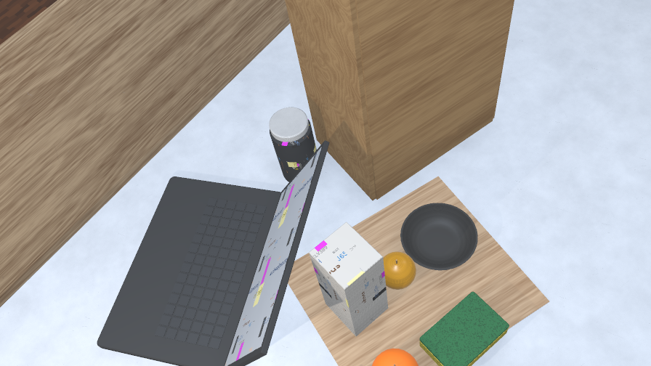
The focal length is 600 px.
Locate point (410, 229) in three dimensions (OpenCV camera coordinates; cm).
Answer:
(14.4, 7.8, 101.3)

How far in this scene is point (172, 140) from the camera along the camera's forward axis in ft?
3.95

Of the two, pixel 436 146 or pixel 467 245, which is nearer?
pixel 467 245

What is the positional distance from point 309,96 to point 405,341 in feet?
1.43

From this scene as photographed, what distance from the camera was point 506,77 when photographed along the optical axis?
1185 mm

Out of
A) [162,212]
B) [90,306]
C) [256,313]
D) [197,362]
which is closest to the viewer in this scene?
[256,313]

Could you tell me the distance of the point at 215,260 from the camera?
40.53 inches

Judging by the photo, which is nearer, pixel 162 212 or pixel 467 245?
pixel 467 245

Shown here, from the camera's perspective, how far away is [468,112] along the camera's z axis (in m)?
1.05

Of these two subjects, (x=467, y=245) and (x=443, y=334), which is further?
(x=467, y=245)

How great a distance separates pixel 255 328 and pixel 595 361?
0.49m

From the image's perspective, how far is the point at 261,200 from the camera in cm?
108.5

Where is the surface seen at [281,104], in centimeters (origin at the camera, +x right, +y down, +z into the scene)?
(-8.9, -15.8, 121.9)

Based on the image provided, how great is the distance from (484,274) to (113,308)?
24.15 inches

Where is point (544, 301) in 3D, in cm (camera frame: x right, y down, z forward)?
(33.8, 18.4, 93.0)

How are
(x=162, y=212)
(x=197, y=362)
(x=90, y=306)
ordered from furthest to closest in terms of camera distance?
(x=162, y=212)
(x=90, y=306)
(x=197, y=362)

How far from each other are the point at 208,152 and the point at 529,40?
687mm

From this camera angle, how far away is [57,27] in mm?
953

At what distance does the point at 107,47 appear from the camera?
1.05 m

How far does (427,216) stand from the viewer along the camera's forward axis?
1024mm

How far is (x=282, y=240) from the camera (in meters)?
0.91

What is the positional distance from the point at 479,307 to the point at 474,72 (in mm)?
372

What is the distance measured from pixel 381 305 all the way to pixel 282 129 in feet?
1.06
